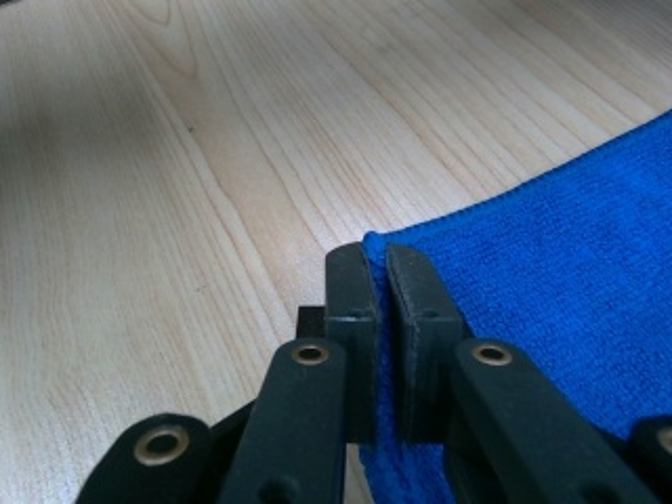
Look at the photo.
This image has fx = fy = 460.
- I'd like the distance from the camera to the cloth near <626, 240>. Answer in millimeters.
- around 114mm
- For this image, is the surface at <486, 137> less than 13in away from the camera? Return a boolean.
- true
